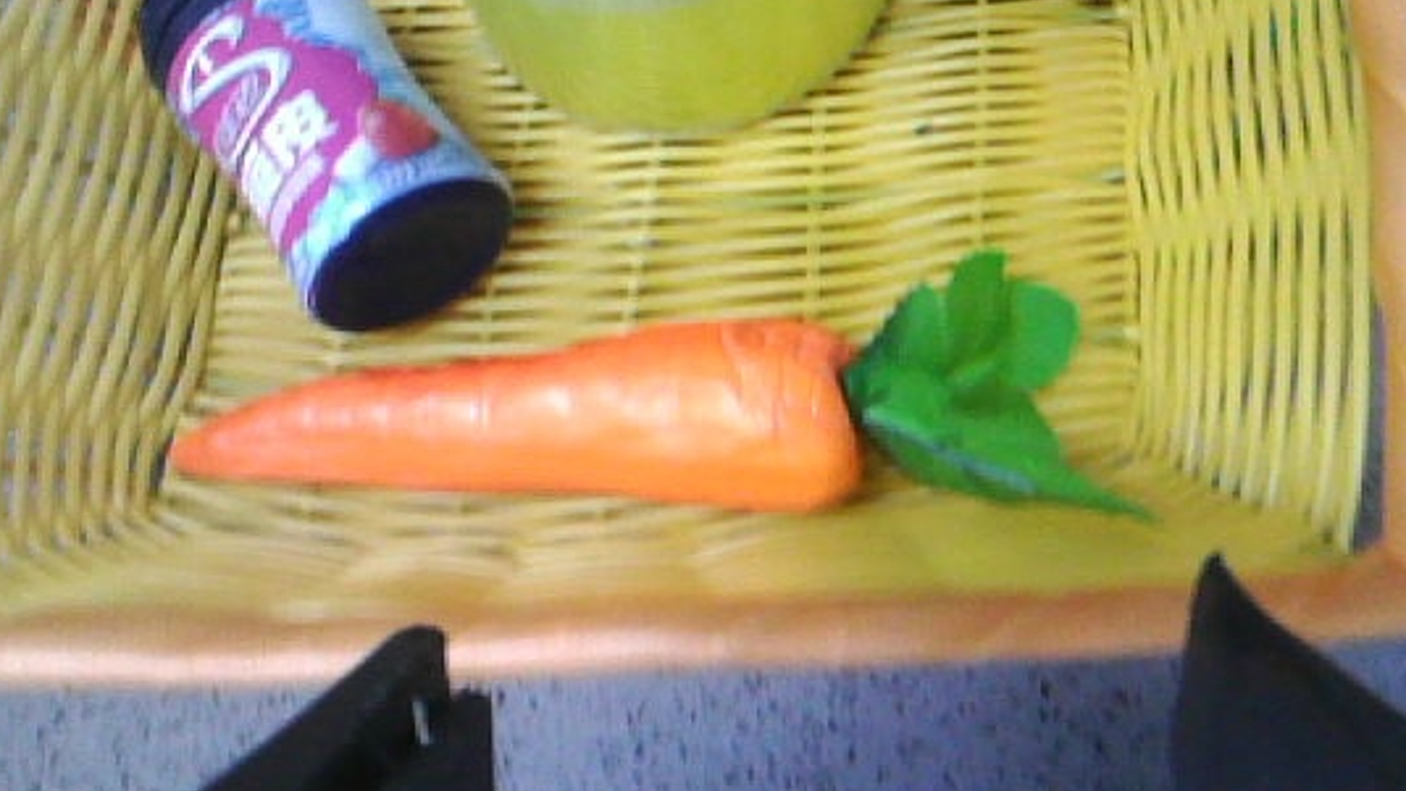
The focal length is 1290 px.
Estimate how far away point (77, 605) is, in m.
0.225
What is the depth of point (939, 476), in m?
0.259
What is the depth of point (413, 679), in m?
0.101
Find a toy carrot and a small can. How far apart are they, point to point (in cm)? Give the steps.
Toy carrot: pixel (532, 416), depth ≈ 25.3 cm
Small can: pixel (321, 122), depth ≈ 26.1 cm
Offset in the image plane ≈ 7.3 cm
Depth offset = 26.1 - 25.3 = 0.8 cm
Distance = √(offset in the image plane² + depth offset²) = √(7.3² + 0.8²) = 7.3 cm
